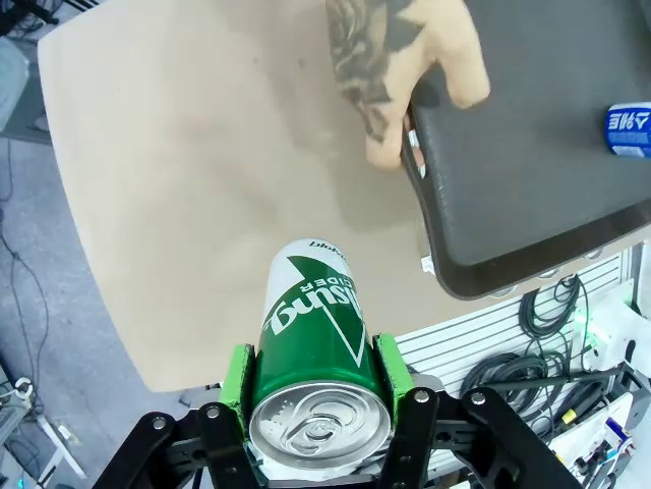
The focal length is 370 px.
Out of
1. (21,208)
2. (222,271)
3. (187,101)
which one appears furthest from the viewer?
(21,208)

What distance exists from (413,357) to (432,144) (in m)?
0.555

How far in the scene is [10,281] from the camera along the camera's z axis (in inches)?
52.38

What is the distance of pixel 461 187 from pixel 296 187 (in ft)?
0.774

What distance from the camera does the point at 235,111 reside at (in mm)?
432

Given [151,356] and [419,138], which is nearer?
[419,138]

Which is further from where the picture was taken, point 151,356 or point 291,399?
point 151,356

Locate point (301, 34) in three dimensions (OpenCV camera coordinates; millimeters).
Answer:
(-29, -270, 411)

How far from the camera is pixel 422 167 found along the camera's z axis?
0.270m

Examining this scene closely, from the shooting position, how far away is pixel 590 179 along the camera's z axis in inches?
11.37

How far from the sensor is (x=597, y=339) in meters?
0.708

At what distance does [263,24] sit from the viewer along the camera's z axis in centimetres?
40.4

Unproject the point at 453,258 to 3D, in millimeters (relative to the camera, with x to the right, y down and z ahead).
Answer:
(109, 8, 301)

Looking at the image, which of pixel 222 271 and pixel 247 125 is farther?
pixel 222 271

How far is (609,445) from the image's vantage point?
81.9 cm

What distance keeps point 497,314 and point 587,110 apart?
539mm

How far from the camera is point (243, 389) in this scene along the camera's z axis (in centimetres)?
13.0

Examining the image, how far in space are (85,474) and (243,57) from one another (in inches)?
99.75

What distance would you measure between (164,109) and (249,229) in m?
0.196

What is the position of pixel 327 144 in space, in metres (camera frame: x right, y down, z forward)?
(0.003, -0.132, 0.454)

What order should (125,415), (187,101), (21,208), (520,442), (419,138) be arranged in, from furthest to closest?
(125,415), (21,208), (187,101), (419,138), (520,442)

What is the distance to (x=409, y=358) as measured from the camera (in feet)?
2.378

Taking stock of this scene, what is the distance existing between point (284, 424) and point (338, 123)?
39.4cm
